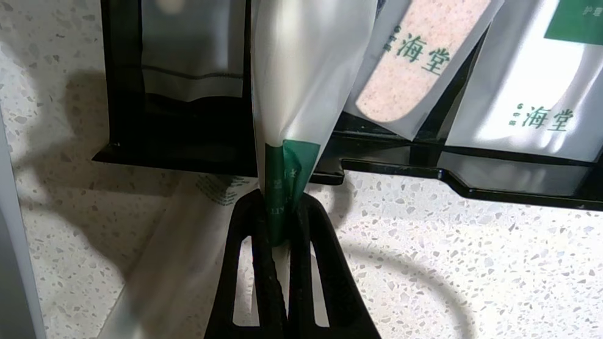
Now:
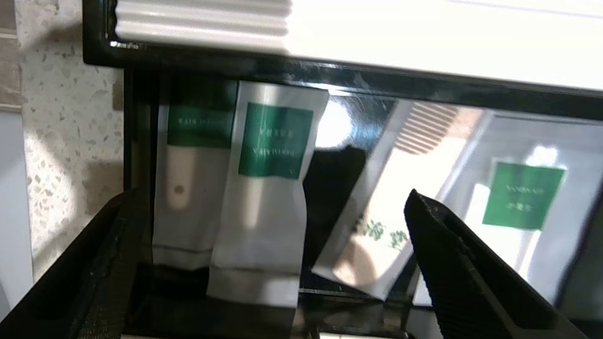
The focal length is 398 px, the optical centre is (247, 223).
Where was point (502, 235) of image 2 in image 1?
[566, 53]
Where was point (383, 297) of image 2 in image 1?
[411, 137]
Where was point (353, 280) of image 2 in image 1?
[378, 115]
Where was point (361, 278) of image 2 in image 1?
[387, 113]
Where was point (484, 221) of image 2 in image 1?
[547, 35]
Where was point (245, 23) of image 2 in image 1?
out of view
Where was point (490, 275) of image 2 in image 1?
on the gripper
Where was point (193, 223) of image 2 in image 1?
[190, 36]
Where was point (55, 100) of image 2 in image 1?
out of view
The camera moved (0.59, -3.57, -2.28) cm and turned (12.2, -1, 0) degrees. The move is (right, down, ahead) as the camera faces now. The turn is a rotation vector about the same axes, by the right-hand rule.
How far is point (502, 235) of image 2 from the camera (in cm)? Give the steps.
Same point in image 1: (566, 53)
Lens distortion: small
Without the rotation = (566, 53) rotated by (-12.2, 1, 0) degrees = (557, 145)
Parallax in y = 145 − 235 = -90 px
Pixels from centre = 145 − 223 = -78 px
Depth = (focal length × move down − pixels from centre × move ahead) / parallax = (398 × (-3.57) − (-78) × (-2.28)) / (-90) = (-1420.86 − 177.84) / (-90) = -1598.7 / (-90) = 17.8 cm
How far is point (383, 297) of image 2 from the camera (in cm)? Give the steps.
Same point in image 1: (411, 137)
Lens distortion: small
Without the rotation = (411, 137) rotated by (-12.2, 1, 0) degrees = (415, 223)
Parallax in y = 223 − 297 = -74 px
Pixels from centre = 223 − 223 = 0 px
Depth = (focal length × move down − pixels from centre × move ahead) / parallax = (398 × (-3.57) − 0 × (-2.28)) / (-74) = (-1420.86 − 0) / (-74) = -1420.86 / (-74) = 19.2 cm
